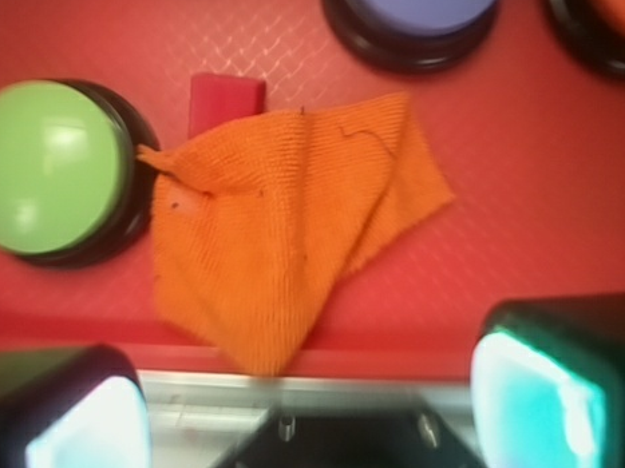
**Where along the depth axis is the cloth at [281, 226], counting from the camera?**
19.6 cm

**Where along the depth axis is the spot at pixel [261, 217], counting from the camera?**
19.8 cm

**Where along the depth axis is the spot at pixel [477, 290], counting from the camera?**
21.6 cm

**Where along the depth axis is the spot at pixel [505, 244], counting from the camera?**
21.8 cm

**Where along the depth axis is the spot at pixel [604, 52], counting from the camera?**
21.1 cm

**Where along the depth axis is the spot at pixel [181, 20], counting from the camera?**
21.9 cm

